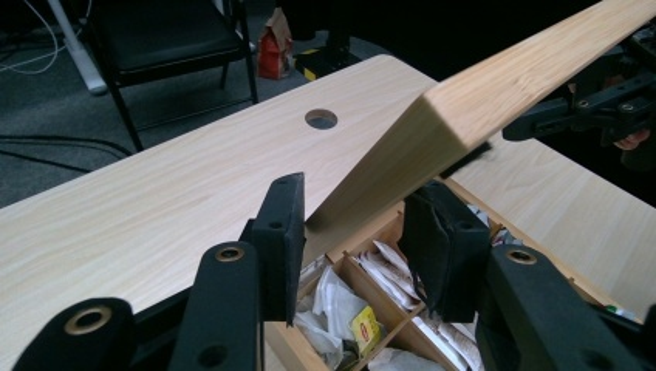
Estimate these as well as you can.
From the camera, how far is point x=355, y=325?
248 mm
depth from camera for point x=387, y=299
258 mm
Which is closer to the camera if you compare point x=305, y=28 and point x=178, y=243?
point x=178, y=243
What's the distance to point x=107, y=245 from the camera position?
342 mm
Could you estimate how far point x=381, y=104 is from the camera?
551 mm
